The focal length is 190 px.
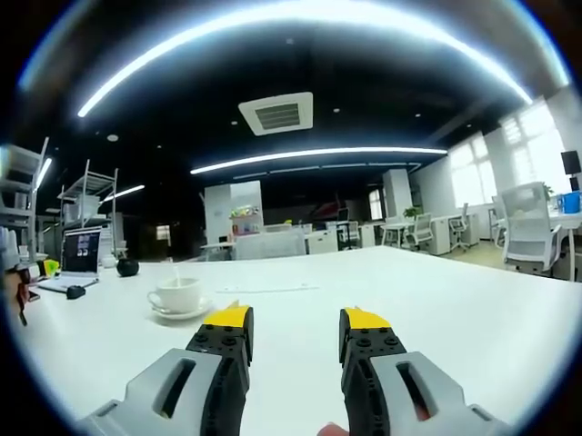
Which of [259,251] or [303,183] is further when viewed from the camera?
[303,183]

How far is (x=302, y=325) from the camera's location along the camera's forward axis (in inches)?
11.17

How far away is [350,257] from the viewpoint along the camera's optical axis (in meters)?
0.855

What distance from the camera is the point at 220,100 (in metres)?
2.001

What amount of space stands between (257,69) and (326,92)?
962 mm

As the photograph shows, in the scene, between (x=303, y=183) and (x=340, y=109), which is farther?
(x=303, y=183)

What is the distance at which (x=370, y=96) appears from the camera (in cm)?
215.5

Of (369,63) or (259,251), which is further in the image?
(369,63)

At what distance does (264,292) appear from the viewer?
48.7 centimetres

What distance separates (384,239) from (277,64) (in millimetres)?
3984

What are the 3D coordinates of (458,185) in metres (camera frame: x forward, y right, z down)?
(3.622, 4.277, -0.877)

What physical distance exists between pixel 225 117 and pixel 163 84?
1.125 meters

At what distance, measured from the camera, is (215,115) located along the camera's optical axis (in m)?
2.306

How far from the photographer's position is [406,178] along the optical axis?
17.744 ft

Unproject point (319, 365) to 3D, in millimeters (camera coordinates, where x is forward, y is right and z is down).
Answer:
(174, 28, 170)

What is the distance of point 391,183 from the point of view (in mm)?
5406

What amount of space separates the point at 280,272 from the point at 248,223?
3532mm
